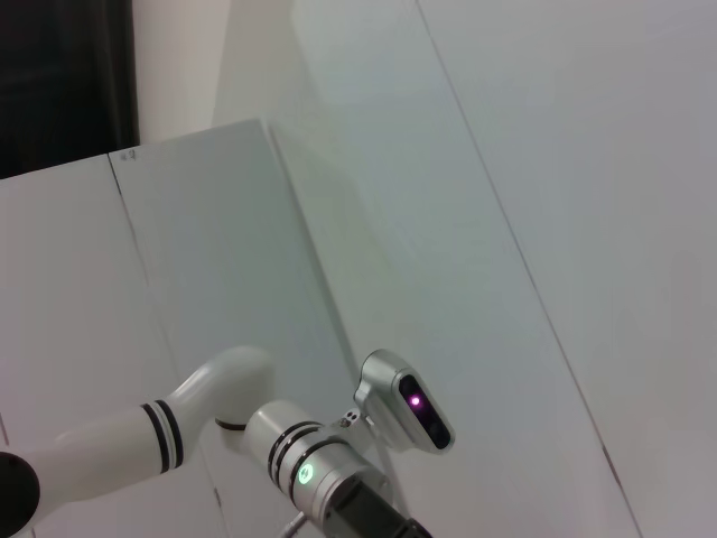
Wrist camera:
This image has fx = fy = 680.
At what distance from the camera does point (230, 40) appear?
About 163 centimetres
Quick one: point (17, 151) nearer the lens than point (262, 65)? Answer yes or no.
No
Say whether point (574, 326) sits closer to the lens than point (469, 266) does. Answer yes or no.
Yes
